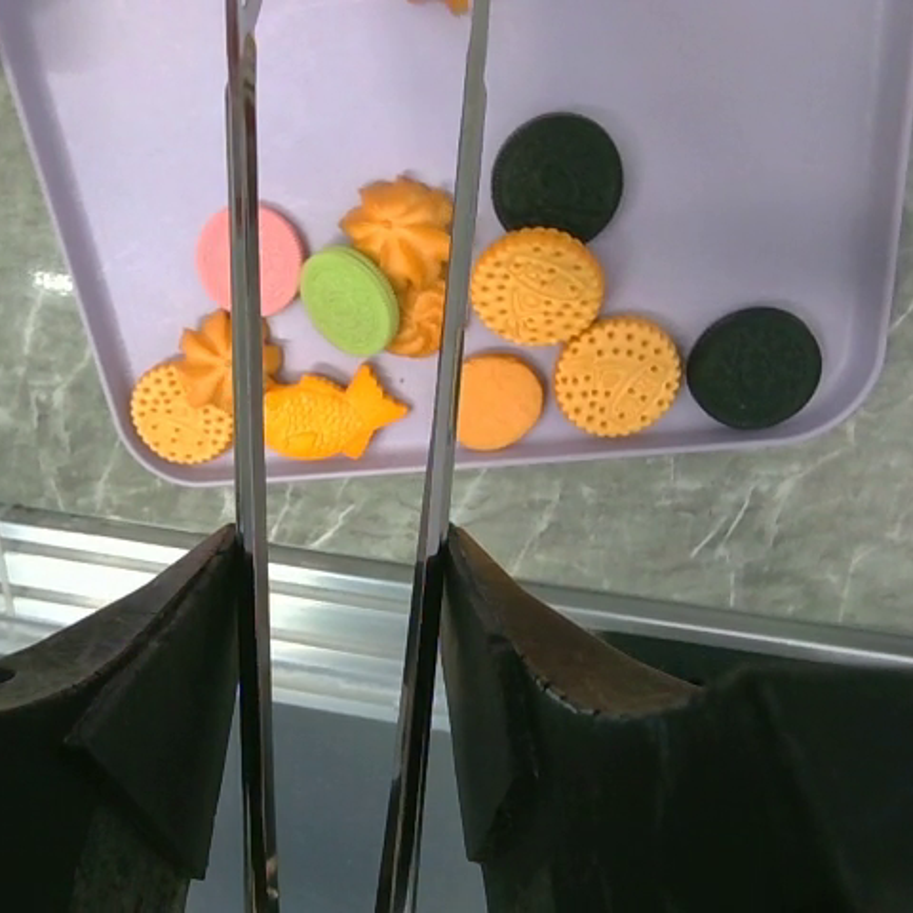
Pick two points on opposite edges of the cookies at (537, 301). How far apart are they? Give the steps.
Real size ≈ 4.5 cm
Endpoints: (537, 227), (537, 345)
Size in the image = 345 − 227 = 118 px
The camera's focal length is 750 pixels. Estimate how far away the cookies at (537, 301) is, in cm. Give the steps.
Depth = focal length × real size / size in the image = 750 × 4.5 / 118 = 28.6 cm
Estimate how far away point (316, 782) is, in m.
0.424
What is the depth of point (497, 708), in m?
0.078
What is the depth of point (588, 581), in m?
0.344
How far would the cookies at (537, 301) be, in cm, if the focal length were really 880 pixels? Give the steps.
Depth = focal length × real size / size in the image = 880 × 4.5 / 118 = 33.6 cm
